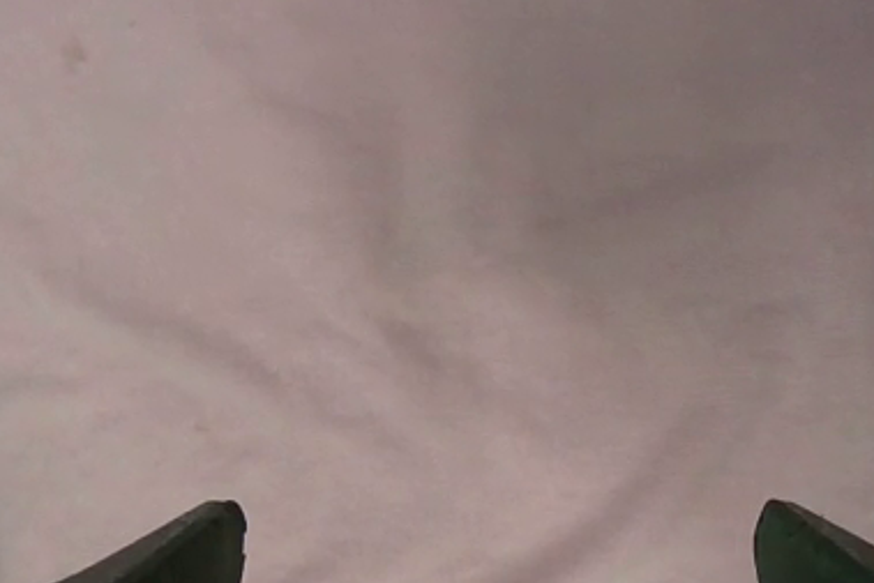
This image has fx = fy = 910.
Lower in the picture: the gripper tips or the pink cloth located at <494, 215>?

The gripper tips.

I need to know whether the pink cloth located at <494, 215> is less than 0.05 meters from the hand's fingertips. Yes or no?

No.

